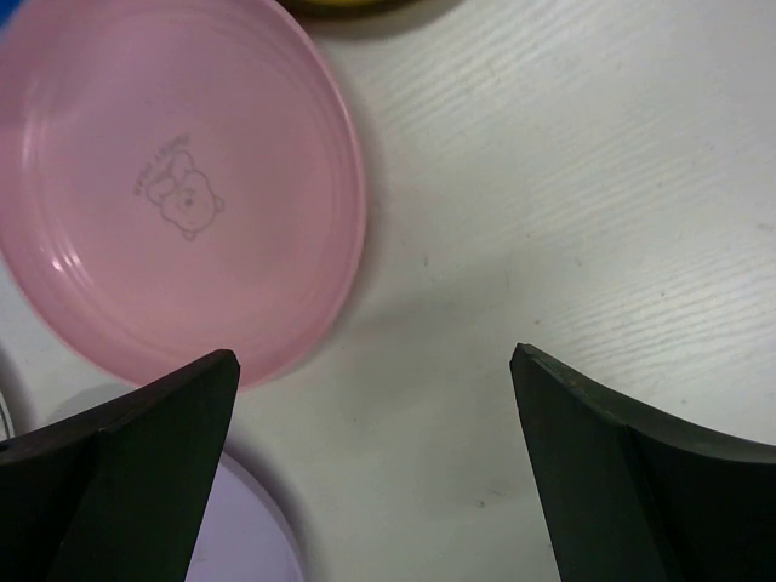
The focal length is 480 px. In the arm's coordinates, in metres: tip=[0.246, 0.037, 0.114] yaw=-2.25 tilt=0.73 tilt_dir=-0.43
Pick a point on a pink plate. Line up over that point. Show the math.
Pink plate: at (184, 200)
Going straight down, the gripper lands at: (419, 303)
Gap right in the image ≈ -0.119 m
Gap up in the image ≈ 0.052 m
Image right, in the arm's axes = (cos(yaw), sin(yaw)) = (cos(-2.25), sin(-2.25)) = (-0.628, -0.778)
Image up, in the arm's axes = (-sin(yaw), cos(yaw)) = (0.778, -0.628)
Move = gap right × image right + gap up × image up = -0.119 × (-0.628, -0.778) + 0.052 × (0.778, -0.628) = (0.115, 0.060) m
Target = tip + move = (0.246, 0.037) + (0.115, 0.060) = (0.361, 0.097) m
Length of the move = √(0.115² + 0.060²) = 0.130 m
Lined up before moving (within 0.02 m)? 0.130 ≥ 0.02, so no
